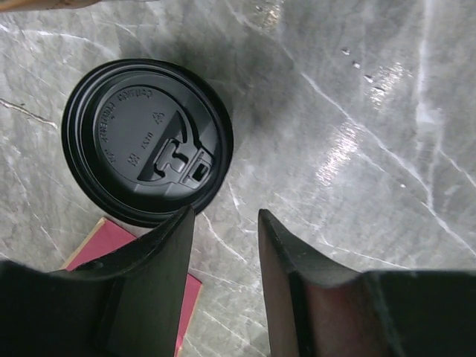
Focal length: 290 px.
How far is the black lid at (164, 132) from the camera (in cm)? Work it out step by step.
Physical size ≈ 9.4 cm
Edges: (68, 164), (227, 113)
Size in the image = √((227 − 68)² + (164 − 113)²) = 167 px
Depth = focal length × physical size ÷ size in the image = 290 × 9.4 ÷ 167 = 16.3 cm
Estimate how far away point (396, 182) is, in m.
0.189
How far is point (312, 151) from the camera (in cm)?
18.8
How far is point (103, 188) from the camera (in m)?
0.175
